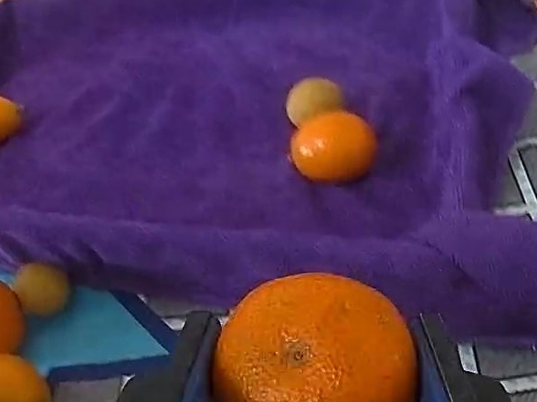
Judging by the image, which way, down or up, should the small orange fruit @ (336,146) go to reach the round orange @ (315,376)?
=> down
Hey, can you tell me if the small orange fruit @ (336,146) is narrower than 20 millimetres?
=> no
With the small orange fruit @ (336,146) as the destination, does the round orange @ (315,376) travel closer to the camera or farther from the camera?
=> farther
